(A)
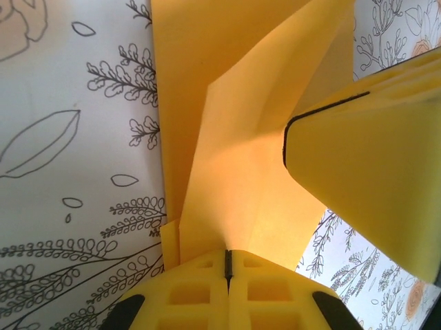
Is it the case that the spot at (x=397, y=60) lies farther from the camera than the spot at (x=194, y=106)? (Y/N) Y.
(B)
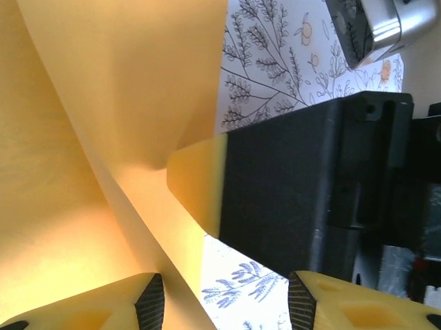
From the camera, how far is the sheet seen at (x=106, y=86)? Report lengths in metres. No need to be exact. 0.12
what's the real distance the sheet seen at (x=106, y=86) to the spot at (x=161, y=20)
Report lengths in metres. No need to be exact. 0.04
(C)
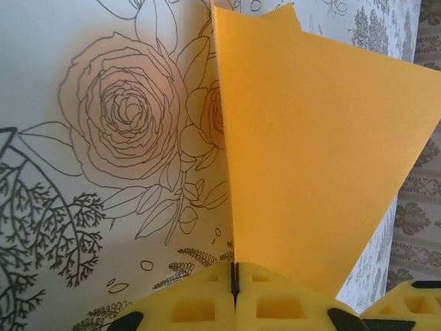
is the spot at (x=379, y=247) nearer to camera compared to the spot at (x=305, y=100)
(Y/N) N.
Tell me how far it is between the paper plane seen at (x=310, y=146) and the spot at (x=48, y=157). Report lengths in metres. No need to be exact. 0.08
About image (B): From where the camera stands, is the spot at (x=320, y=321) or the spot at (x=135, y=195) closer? spot at (x=320, y=321)
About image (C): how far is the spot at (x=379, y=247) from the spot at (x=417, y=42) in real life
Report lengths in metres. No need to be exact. 0.43
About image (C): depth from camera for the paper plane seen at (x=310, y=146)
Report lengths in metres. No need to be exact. 0.11
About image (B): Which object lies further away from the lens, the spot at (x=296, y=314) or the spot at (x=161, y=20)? spot at (x=161, y=20)
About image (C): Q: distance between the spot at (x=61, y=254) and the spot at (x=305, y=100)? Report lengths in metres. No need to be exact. 0.09
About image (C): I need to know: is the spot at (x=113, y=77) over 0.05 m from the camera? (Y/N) Y.
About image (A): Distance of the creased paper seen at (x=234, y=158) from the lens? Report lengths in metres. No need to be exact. 0.09
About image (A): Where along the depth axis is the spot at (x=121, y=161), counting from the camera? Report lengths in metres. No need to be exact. 0.07
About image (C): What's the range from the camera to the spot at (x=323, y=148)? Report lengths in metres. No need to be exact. 0.11
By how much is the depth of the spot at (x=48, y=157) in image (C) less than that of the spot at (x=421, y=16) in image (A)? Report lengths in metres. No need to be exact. 0.10
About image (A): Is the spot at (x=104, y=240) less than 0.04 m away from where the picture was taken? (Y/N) N.
